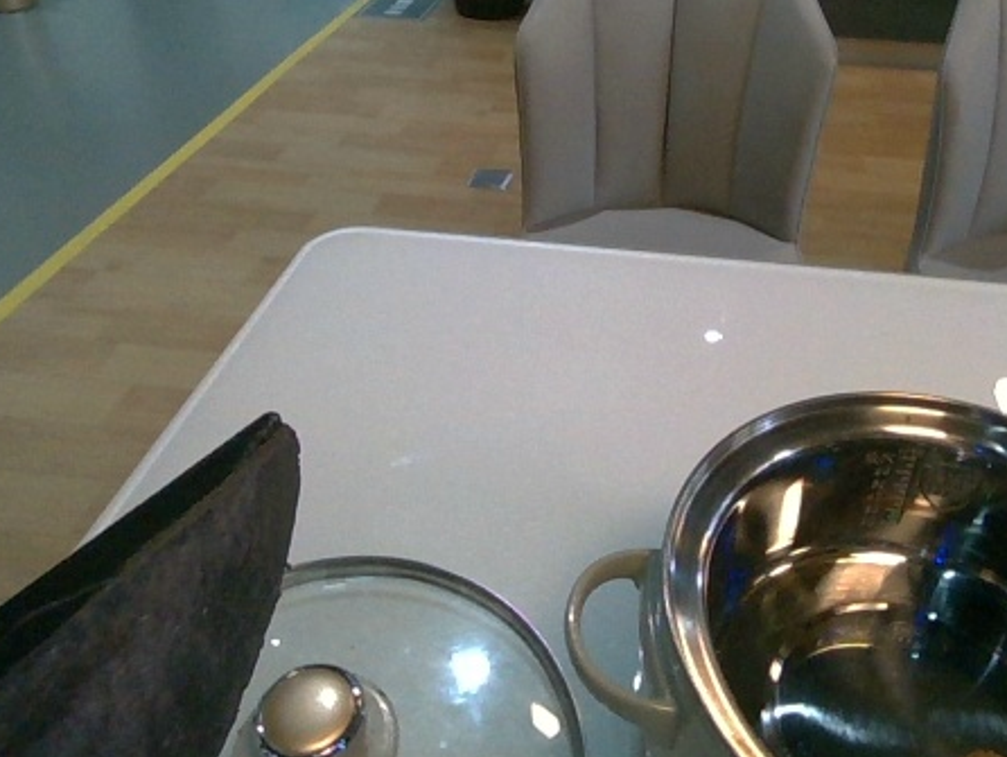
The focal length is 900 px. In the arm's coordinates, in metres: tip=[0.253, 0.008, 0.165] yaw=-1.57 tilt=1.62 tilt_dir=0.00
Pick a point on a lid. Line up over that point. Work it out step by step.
Lid: pixel (391, 703)
Where the gripper would land: below the picture
Gap right in the picture ~ -0.091 m
Gap up in the picture ~ 0.213 m
Picture right, in the arm's axes = (cos(yaw), sin(yaw)) = (cos(-1.57), sin(-1.57)) = (0.001, -1.000)
Picture up, in the arm's axes = (-sin(yaw), cos(yaw)) = (1.000, 0.001)
Move = gap right * picture right + gap up * picture up = -0.091 * (0.001, -1.000) + 0.213 * (1.000, 0.001) = (0.213, 0.091) m
New position = tip + move = (0.253, 0.008) + (0.213, 0.091) = (0.466, 0.099) m
Distance to move = sqrt(0.213**2 + 0.091**2) = 0.232 m
Already lined up (within 0.02 m)? 0.232 >= 0.02, so no
